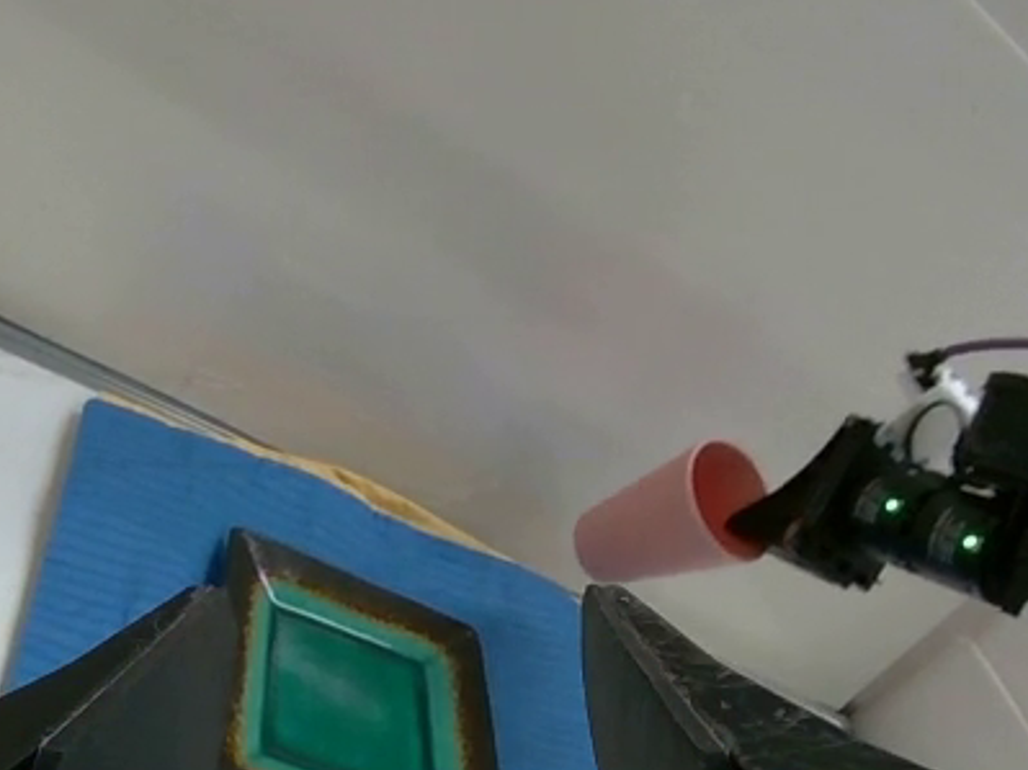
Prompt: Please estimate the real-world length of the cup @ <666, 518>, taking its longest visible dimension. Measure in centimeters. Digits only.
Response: 13.8

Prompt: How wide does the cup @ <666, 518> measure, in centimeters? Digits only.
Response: 7.5

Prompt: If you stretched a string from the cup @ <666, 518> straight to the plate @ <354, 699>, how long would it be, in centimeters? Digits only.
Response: 23.7

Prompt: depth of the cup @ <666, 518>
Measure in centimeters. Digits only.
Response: 67.1

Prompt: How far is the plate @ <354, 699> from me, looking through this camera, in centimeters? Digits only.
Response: 65.0

